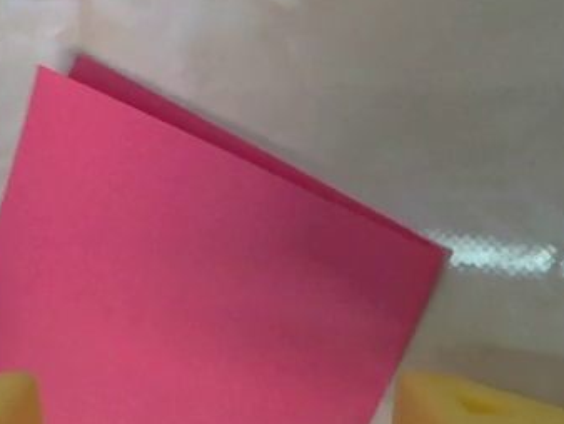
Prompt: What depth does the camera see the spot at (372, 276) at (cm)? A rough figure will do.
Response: about 12 cm

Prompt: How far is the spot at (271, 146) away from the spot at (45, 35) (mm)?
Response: about 70 mm

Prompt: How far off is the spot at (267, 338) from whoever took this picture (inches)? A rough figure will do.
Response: about 5 in

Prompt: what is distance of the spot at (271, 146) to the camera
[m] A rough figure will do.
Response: about 0.12 m

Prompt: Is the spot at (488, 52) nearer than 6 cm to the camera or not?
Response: no

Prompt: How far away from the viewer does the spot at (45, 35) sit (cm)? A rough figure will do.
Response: about 15 cm

